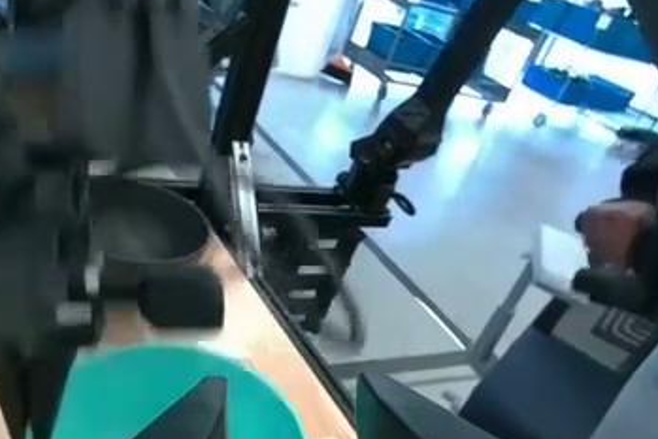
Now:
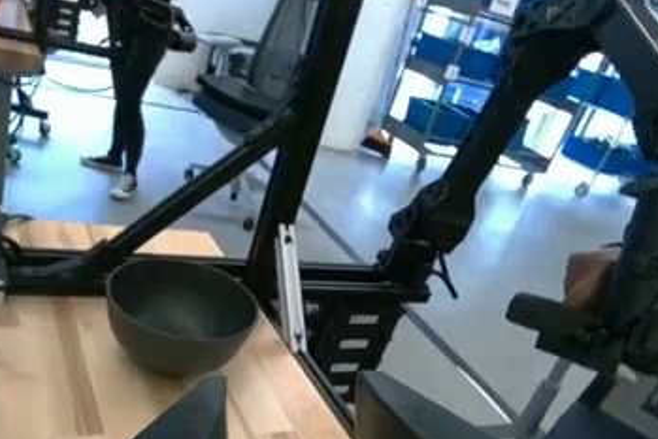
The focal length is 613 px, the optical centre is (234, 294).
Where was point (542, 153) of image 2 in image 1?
[502, 82]
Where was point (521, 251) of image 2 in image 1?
[481, 181]
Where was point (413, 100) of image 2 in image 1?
[376, 25]
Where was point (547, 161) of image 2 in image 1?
[507, 90]
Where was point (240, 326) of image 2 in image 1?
[190, 248]
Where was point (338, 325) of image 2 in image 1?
[295, 249]
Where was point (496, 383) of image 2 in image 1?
[451, 311]
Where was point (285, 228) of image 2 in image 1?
[239, 146]
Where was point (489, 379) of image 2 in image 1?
[444, 308]
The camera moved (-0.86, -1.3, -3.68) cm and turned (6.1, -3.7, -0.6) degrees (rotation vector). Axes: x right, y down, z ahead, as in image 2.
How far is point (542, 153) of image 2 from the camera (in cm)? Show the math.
In image 1: (502, 82)
Lens distortion: small
Without the rotation = (502, 82) rotated by (-6.1, 3.7, 0.6) degrees = (543, 150)
Shift in y = 150 - 153 = -3 px, too small to triangulate
Estimated depth ≈ 515.6 cm
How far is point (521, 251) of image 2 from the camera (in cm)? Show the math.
In image 1: (481, 181)
Lens distortion: small
Without the rotation = (481, 181) rotated by (-6.1, 3.7, 0.6) degrees = (525, 248)
Shift in x = 525 - 521 = 4 px, too small to triangulate
Estimated depth ≈ 401.4 cm
